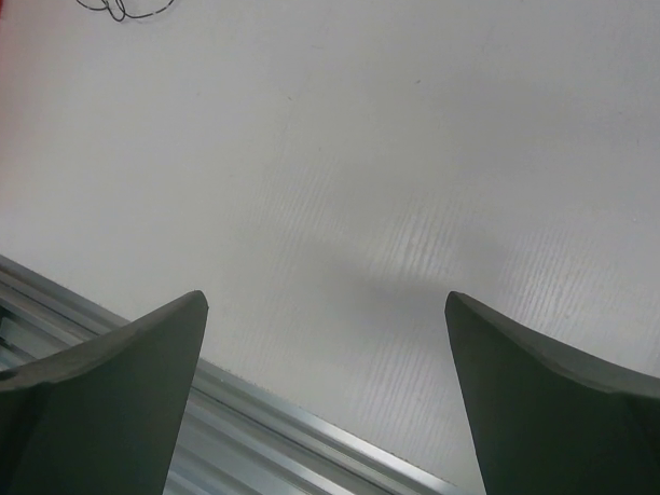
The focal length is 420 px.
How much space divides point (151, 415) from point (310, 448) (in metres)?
0.244

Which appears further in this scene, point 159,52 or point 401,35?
point 159,52

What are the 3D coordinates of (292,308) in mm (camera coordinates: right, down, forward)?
(-29, 48, 327)

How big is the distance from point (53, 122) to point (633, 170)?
0.490m

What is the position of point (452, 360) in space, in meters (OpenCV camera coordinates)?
(0.085, 0.079, 0.290)

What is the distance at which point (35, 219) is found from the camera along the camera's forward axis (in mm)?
413

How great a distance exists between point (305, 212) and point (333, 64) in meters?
0.116

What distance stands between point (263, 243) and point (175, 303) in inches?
8.21

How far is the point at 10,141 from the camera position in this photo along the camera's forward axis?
42.7 centimetres

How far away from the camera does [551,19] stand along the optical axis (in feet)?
0.920

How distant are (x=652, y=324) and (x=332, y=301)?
0.674 feet

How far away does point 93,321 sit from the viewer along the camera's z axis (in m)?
0.386

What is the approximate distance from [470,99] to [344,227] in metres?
0.125

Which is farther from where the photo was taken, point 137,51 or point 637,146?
point 137,51

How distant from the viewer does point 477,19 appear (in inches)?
11.58

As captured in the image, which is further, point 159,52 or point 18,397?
point 159,52

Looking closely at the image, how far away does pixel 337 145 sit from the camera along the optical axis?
1.053 ft

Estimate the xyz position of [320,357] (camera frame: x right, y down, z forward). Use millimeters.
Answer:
(-7, 84, 319)

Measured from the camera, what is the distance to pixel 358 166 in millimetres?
315

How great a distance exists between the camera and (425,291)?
0.297 metres

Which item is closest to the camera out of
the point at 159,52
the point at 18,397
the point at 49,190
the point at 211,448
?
the point at 18,397

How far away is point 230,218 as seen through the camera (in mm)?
346

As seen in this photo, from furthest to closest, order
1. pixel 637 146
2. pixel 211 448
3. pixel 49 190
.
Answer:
pixel 49 190, pixel 211 448, pixel 637 146
